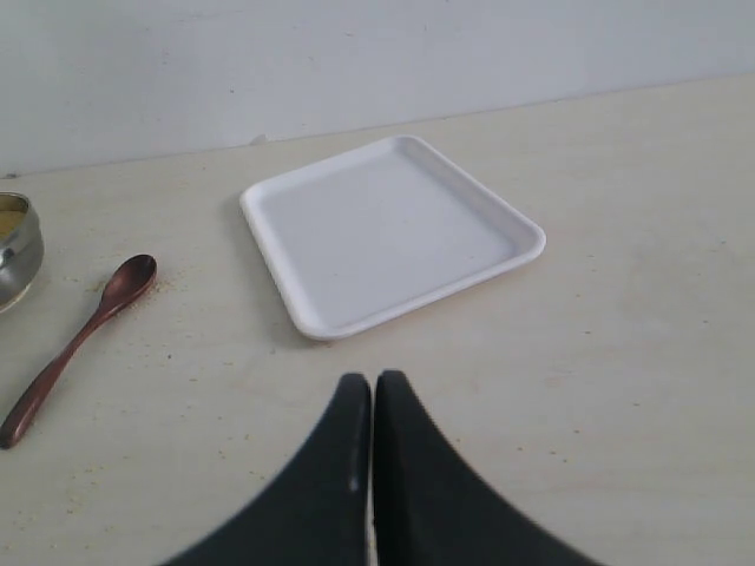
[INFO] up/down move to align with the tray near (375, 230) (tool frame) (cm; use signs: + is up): -7.8
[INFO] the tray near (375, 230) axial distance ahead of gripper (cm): 36.9
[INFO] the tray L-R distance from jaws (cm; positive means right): 0.5
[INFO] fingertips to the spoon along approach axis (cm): 34.3
